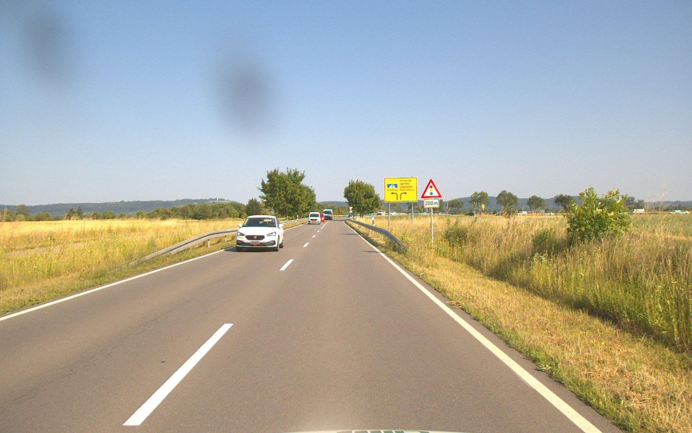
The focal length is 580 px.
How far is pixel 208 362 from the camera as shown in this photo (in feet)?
20.2

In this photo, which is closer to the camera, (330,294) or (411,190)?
(330,294)

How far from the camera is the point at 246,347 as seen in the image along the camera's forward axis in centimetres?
674

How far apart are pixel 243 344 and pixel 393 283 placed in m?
6.61

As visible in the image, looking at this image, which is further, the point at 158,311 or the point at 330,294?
the point at 330,294

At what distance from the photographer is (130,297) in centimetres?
1087

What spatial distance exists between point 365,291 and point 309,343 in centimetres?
489

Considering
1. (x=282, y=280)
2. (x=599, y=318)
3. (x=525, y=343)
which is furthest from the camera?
(x=282, y=280)

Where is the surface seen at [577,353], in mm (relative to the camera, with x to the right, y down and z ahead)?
(2488, 1405, 6254)

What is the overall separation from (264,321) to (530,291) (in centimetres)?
635

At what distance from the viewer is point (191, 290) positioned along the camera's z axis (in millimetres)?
12043

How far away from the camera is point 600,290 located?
9835mm

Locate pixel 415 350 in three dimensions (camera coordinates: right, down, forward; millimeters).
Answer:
(807, 1475, 6763)

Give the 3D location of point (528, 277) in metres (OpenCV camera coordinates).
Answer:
(4.22, 1.34, 13.48)

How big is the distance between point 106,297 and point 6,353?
453cm

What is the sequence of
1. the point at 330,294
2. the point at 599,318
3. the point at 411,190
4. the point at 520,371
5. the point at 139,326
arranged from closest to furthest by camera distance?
the point at 520,371
the point at 139,326
the point at 599,318
the point at 330,294
the point at 411,190

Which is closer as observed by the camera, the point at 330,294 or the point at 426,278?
the point at 330,294

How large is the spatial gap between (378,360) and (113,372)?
2.69 metres

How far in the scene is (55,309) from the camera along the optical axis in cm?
952

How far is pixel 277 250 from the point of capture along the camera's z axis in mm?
25257

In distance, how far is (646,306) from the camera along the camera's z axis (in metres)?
8.43

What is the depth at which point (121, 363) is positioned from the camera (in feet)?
20.1

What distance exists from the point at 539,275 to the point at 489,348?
255 inches
